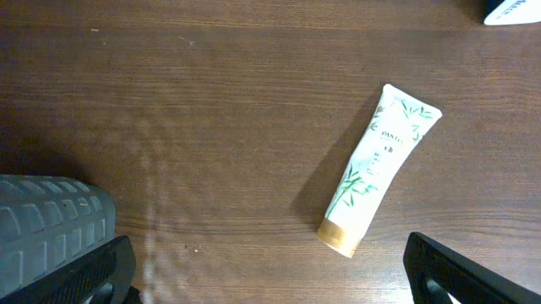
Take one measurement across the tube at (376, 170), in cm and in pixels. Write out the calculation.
Real size ≈ 21.3 cm
Endpoints: (336, 250), (414, 98)
Size in the image = √((414 - 336)² + (250 - 98)²) = 171 px
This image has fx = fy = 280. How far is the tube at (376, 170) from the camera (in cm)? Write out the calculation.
Distance = focal length × real size / size in the image = 280 × 21.3 / 171 = 34.9 cm
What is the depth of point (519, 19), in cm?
34.8
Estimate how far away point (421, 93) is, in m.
0.359
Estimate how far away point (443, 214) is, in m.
0.354
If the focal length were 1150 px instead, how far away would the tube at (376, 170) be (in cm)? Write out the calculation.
Distance = focal length × real size / size in the image = 1150 × 21.3 / 171 = 143.2 cm
